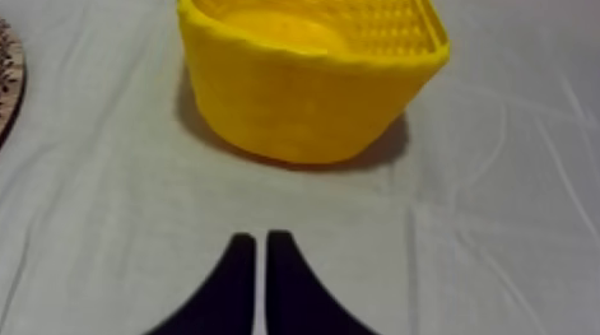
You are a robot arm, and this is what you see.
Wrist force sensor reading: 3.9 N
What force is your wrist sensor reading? My wrist force sensor is reading 3.9 N.
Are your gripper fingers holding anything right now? No, my gripper fingers are not holding anything.
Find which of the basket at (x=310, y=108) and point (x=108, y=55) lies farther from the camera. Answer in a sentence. Of the basket at (x=310, y=108) and point (x=108, y=55), the one with the larger depth is point (x=108, y=55).
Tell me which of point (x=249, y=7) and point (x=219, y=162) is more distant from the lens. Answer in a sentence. Between point (x=249, y=7) and point (x=219, y=162), the one lying at greater depth is point (x=249, y=7).
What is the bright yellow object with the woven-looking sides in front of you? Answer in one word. Basket
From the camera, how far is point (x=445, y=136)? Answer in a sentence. Point (x=445, y=136) is at a depth of 417 mm.
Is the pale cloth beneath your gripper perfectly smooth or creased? The pale cloth is creased.
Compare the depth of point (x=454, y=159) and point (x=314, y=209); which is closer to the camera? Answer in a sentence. Checking point (x=454, y=159) against point (x=314, y=209), the one with less depth is point (x=314, y=209).
